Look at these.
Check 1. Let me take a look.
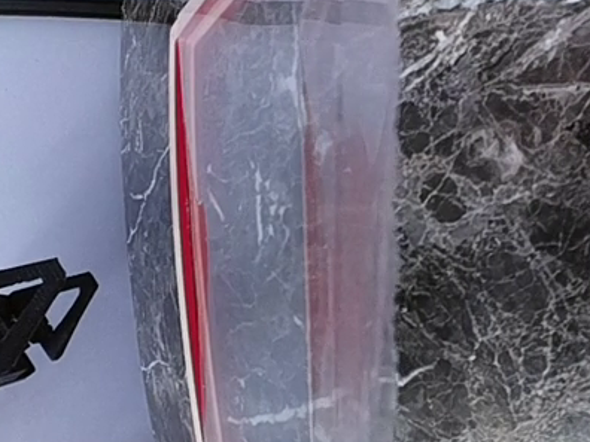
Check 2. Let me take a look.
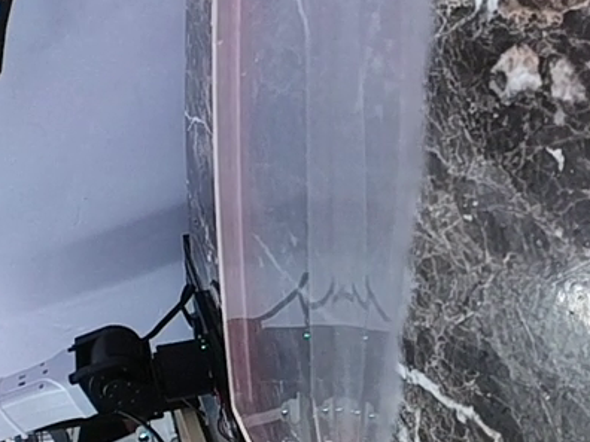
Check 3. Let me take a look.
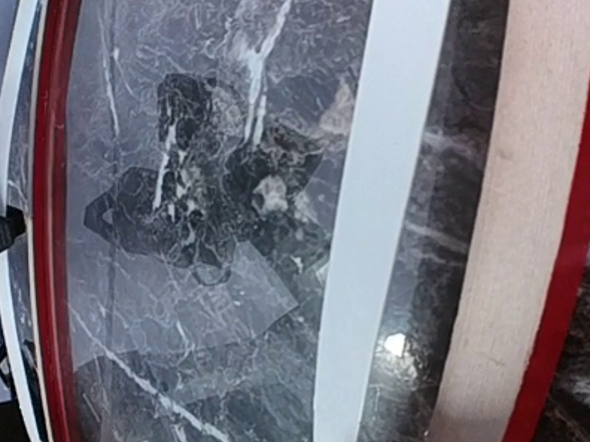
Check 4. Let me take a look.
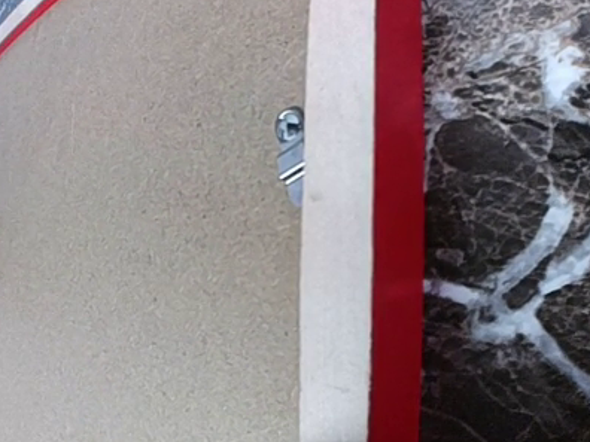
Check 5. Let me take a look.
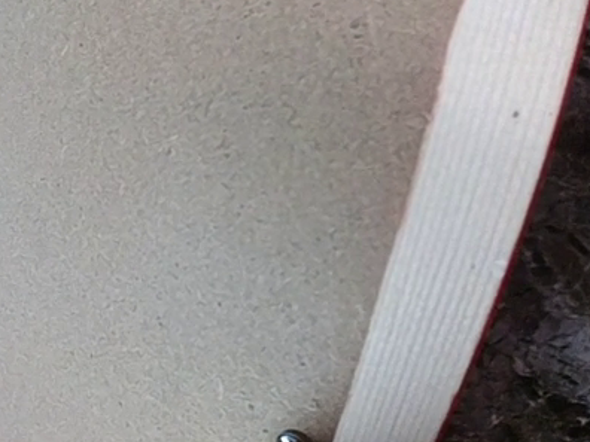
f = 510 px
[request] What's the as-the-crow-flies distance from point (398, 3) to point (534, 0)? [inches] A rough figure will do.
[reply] 1 inch
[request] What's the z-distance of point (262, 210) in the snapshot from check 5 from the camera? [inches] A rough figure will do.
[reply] 4 inches
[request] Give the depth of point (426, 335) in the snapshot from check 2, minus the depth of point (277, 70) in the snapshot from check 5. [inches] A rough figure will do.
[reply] 2 inches
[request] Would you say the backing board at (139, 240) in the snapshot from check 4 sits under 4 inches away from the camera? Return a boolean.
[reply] False
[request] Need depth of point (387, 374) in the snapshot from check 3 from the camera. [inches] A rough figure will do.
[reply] 5 inches
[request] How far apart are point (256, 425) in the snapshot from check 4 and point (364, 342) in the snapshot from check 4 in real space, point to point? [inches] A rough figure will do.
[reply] 2 inches
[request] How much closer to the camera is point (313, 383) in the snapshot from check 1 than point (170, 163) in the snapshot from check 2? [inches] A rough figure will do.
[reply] 17 inches
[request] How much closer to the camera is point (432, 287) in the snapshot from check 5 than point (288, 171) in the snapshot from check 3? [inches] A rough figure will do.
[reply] 3 inches
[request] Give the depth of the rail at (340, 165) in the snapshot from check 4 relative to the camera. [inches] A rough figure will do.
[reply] 4 inches
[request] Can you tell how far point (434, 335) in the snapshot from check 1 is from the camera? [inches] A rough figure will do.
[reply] 6 inches
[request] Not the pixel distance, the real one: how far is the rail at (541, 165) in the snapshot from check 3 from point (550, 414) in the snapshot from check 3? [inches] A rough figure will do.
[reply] 2 inches
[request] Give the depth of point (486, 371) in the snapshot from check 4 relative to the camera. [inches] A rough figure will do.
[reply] 4 inches
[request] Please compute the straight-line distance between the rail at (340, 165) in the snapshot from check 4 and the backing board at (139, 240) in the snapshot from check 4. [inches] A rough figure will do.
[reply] 3 inches
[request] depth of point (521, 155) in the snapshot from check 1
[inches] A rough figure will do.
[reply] 5 inches
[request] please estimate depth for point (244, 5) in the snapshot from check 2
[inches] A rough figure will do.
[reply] 12 inches
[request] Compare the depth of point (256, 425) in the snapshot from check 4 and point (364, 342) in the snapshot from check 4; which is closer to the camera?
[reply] Point (364, 342) in the snapshot from check 4
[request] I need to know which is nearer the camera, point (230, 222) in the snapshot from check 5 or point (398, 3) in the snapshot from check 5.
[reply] Point (398, 3) in the snapshot from check 5
